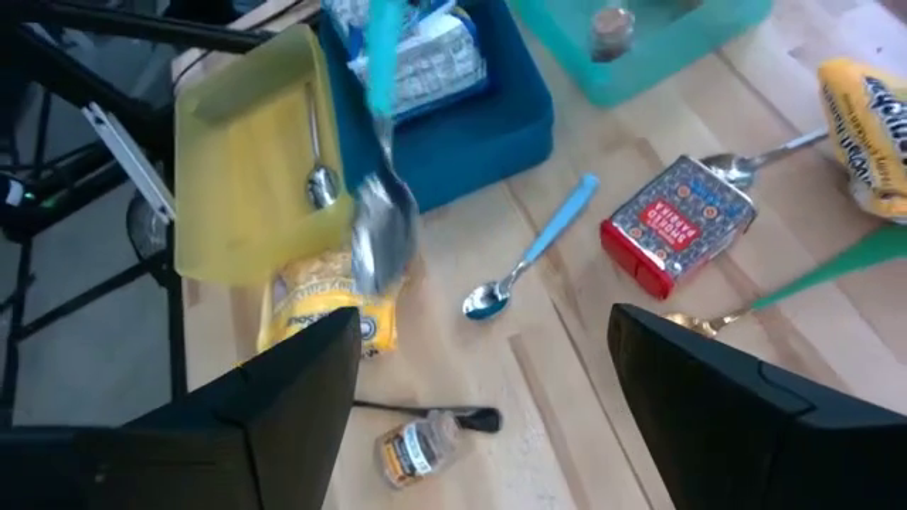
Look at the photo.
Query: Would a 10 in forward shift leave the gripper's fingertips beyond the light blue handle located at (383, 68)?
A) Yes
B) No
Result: A
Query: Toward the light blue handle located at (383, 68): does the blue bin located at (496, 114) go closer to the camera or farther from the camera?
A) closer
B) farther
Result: A
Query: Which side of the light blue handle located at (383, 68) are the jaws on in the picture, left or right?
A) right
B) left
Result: A
